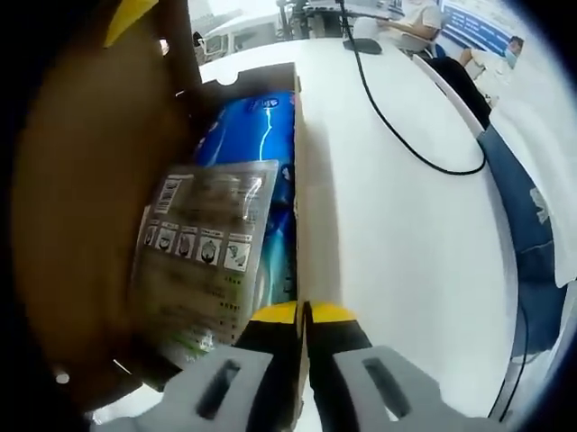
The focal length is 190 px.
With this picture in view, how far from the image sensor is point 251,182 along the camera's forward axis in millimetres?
124

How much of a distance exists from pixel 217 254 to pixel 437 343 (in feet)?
0.688

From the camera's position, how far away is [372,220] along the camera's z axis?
0.173 meters

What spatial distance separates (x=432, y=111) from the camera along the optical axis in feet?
0.717

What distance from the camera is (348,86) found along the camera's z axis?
9.98 inches

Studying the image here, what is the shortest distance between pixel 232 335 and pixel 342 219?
135 mm

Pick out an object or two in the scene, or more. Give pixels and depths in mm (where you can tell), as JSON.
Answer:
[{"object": "brown cardboard shoe box", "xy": [303, 225]}, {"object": "black cable", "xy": [398, 136]}, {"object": "clear plastic packet", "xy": [203, 247]}, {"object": "blue soft pack", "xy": [257, 136], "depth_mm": 146}, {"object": "white table", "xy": [414, 262], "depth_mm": 153}]

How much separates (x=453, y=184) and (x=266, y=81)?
245 mm

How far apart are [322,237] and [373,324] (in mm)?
94

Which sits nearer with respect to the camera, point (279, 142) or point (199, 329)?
point (199, 329)

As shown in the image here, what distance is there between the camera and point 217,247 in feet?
0.365

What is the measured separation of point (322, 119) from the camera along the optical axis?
0.749ft

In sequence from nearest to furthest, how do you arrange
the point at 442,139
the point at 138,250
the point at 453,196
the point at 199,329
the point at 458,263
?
the point at 199,329 < the point at 138,250 < the point at 458,263 < the point at 453,196 < the point at 442,139

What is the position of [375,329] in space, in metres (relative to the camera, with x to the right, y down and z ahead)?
(0.066, 0.096, 0.137)

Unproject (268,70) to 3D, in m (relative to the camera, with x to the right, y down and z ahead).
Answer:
(-0.032, -0.155, 0.151)

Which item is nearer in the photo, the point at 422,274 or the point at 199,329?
the point at 199,329

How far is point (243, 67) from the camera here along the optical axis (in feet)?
1.117

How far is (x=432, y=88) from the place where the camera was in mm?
244
